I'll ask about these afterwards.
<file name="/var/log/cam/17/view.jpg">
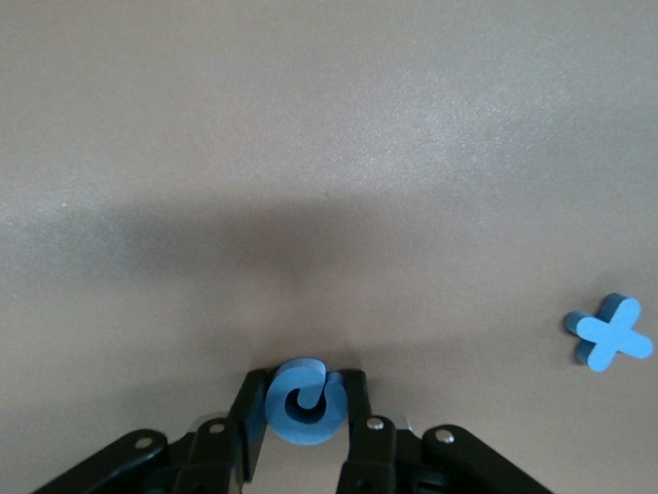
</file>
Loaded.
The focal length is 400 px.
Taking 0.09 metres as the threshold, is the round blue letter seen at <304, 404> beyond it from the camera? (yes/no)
Yes
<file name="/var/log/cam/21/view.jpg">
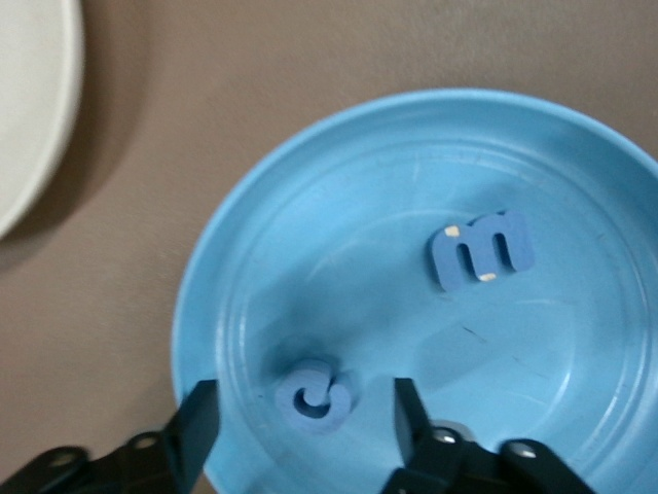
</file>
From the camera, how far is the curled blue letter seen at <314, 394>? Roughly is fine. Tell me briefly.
Estimated at 0.17 metres.
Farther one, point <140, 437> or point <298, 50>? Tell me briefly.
Point <298, 50> is further.
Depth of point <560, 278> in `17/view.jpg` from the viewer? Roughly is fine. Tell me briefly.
Maybe 0.15 metres.
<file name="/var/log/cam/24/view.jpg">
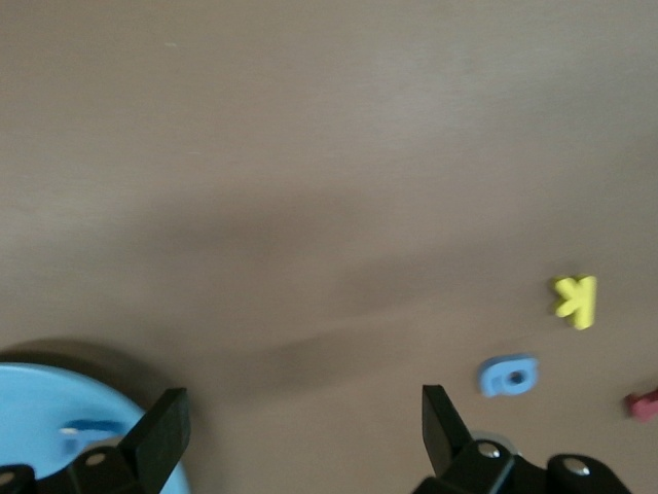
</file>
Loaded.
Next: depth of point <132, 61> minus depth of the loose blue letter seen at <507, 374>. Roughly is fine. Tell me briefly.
Something like -0.04 metres.
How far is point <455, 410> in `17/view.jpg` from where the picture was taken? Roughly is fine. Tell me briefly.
Looks like 0.16 metres.
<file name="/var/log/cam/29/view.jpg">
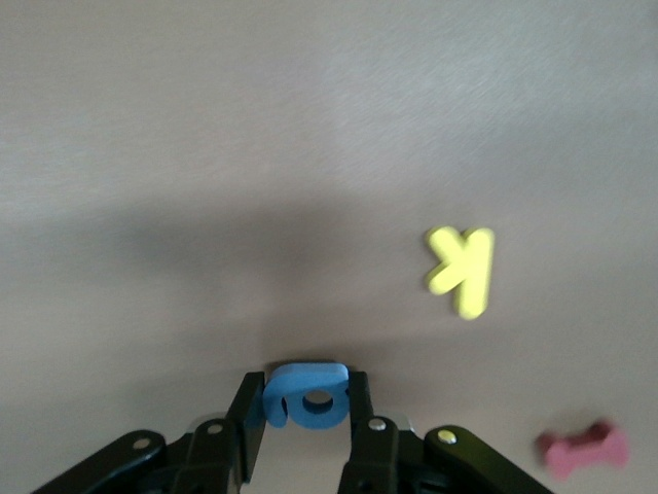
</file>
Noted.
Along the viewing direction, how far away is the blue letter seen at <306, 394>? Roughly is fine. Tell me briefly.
Somewhere near 0.16 metres.
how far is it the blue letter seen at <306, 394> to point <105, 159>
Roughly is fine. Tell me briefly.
Roughly 0.12 metres.
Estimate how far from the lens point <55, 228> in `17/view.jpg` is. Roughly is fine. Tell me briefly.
0.15 metres.
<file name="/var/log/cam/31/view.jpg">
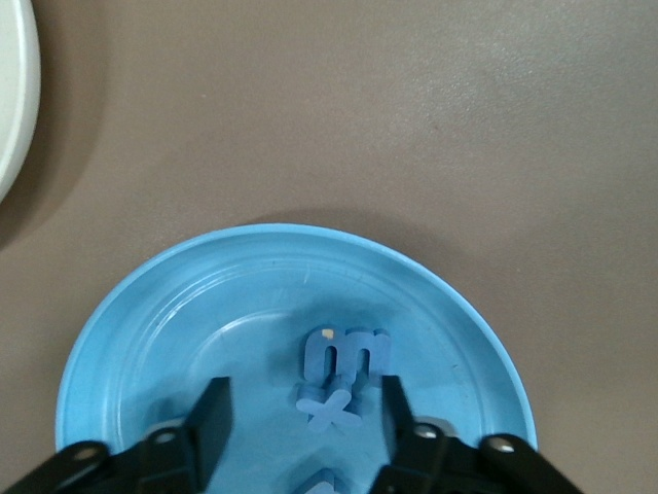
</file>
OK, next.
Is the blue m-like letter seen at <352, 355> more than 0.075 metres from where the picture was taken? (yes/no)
Yes
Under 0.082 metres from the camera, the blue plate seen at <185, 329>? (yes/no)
No
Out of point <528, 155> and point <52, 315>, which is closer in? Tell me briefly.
The closer one is point <528, 155>.
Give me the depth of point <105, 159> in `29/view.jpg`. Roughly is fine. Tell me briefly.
About 0.15 metres from the camera.
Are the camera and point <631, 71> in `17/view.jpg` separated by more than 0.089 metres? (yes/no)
Yes
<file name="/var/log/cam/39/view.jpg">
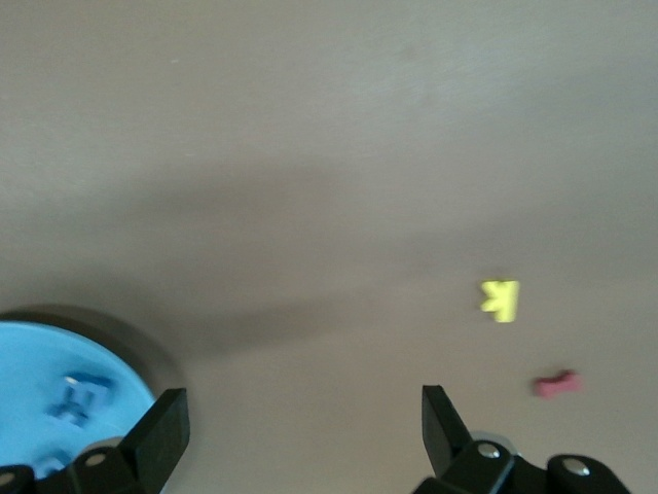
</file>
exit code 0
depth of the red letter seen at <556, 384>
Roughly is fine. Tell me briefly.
Roughly 0.32 metres.
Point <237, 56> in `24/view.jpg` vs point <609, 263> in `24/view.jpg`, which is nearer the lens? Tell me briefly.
point <237, 56> in `24/view.jpg`
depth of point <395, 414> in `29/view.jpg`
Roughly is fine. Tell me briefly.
Maybe 0.17 metres.
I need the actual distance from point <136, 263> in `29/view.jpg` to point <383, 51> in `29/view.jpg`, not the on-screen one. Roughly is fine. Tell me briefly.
Straight line: 0.12 metres.
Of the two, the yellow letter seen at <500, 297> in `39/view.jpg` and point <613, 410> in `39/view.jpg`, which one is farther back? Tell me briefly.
Point <613, 410> in `39/view.jpg` is the more distant one.
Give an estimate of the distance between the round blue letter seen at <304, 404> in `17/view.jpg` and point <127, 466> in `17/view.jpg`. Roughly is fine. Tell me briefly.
~0.06 metres
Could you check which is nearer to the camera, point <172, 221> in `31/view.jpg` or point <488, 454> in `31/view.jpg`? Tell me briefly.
Point <488, 454> in `31/view.jpg` is the nearer one.
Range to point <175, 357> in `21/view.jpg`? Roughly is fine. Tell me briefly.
Roughly 0.15 metres.
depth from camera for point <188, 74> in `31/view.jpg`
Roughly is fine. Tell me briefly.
Looks like 0.17 metres.
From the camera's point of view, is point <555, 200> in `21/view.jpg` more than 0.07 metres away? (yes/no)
Yes
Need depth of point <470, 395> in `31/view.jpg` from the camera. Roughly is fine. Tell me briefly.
The camera is 0.17 metres from point <470, 395> in `31/view.jpg`.
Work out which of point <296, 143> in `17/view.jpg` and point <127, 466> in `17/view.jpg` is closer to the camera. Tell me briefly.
I'd say point <127, 466> in `17/view.jpg`.
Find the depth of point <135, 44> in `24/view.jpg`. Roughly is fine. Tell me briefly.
Point <135, 44> in `24/view.jpg` sits about 0.21 metres away.
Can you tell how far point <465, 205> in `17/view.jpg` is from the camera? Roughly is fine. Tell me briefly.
Close to 0.15 metres.
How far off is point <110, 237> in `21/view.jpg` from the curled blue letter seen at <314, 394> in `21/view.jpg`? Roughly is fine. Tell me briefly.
roughly 0.11 metres
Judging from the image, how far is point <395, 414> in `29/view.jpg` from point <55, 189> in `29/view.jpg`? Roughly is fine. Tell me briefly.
Just about 0.16 metres.
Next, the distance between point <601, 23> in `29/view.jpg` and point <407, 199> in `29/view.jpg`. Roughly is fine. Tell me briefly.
Best guess: 0.09 metres.
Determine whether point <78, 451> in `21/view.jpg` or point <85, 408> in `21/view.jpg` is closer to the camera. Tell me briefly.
point <78, 451> in `21/view.jpg`
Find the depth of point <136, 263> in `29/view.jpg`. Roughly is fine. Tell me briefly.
Roughly 0.15 metres.
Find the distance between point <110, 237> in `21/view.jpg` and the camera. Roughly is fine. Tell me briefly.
Looks like 0.17 metres.
